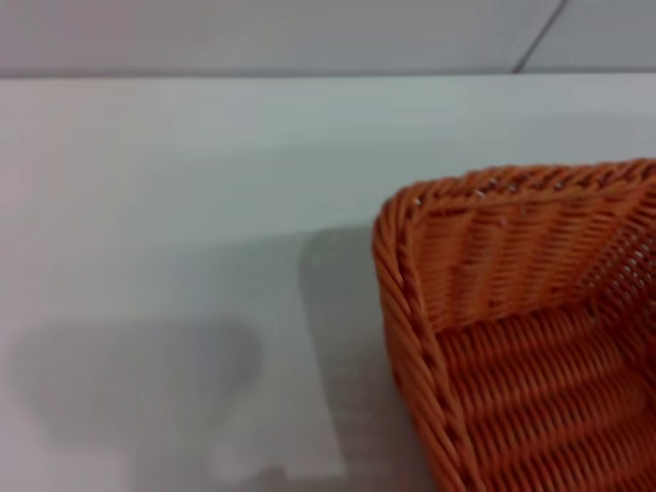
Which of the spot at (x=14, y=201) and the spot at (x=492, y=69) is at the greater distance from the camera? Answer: spot at (x=492, y=69)
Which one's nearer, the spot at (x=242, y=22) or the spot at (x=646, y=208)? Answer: spot at (x=646, y=208)
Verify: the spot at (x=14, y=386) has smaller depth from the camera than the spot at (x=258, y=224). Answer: Yes.
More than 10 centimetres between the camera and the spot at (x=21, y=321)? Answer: Yes.
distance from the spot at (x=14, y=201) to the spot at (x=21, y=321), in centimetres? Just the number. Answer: 7.4
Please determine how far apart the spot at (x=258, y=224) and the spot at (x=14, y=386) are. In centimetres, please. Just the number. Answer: 15.8
